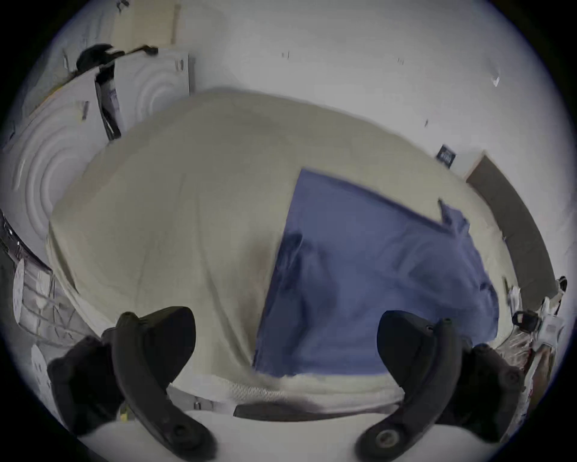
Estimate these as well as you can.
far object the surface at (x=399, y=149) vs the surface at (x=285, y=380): the surface at (x=399, y=149)
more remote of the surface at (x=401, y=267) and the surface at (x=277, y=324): the surface at (x=401, y=267)
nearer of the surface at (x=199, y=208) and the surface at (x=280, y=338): the surface at (x=280, y=338)
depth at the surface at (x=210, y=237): 22.3 cm
